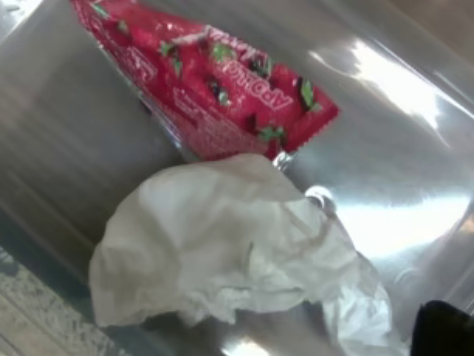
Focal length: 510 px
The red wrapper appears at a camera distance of 8.6 in.
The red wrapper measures 1.8 in across.
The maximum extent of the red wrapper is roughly 4.6 in.
